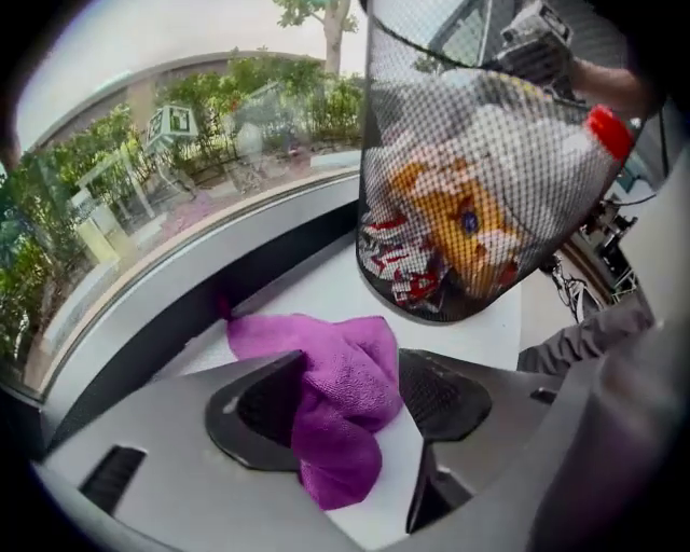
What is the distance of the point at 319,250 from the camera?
0.217m

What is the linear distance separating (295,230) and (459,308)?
0.193 m

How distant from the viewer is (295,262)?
0.643ft

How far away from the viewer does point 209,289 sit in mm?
127

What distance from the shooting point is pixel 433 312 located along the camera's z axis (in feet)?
0.487

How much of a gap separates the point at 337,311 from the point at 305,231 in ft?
0.331

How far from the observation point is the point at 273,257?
0.170m

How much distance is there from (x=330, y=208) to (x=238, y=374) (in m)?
0.199

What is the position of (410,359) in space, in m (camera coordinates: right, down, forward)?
(0.032, 0.044, 0.075)

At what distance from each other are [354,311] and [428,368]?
0.346 ft

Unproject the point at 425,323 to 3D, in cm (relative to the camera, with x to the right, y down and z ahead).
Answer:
(8.0, 5.2, 15.8)

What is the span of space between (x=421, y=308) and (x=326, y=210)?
160 millimetres

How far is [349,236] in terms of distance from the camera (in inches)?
9.51

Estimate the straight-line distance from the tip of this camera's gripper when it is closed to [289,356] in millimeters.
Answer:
53

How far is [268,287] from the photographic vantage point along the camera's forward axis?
176 mm

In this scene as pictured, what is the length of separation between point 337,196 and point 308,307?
6.38 inches

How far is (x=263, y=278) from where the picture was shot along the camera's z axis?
17.1 cm

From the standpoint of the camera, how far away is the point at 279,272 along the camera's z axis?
184mm

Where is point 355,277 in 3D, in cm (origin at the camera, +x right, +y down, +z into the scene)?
(0.8, 0.4, 19.3)
